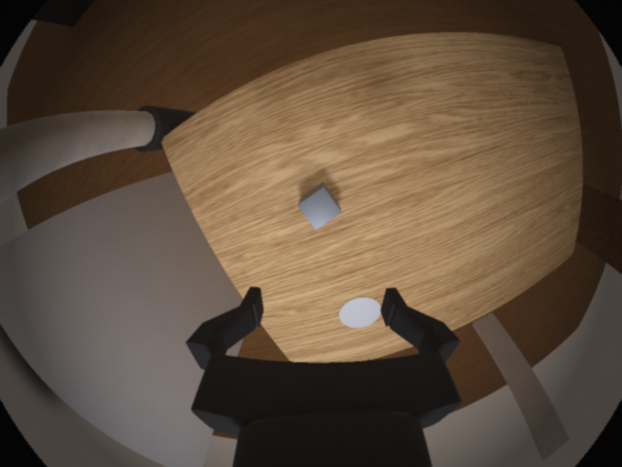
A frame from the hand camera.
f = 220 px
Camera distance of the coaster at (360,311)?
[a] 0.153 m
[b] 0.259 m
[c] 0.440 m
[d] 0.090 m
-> c
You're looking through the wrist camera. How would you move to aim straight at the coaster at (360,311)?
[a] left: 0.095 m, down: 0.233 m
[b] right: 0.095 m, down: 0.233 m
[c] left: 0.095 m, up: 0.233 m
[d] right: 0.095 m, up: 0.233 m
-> b
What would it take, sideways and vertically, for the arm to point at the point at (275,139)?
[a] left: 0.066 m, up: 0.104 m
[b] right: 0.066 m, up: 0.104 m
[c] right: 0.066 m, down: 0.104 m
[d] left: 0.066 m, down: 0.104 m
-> a
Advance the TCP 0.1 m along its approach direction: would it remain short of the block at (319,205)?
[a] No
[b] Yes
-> b
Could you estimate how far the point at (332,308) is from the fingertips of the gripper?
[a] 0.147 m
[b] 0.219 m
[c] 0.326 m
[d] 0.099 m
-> c
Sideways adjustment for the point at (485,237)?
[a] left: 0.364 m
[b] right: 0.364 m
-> b
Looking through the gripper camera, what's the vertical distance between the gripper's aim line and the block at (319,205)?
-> Up: 0.009 m
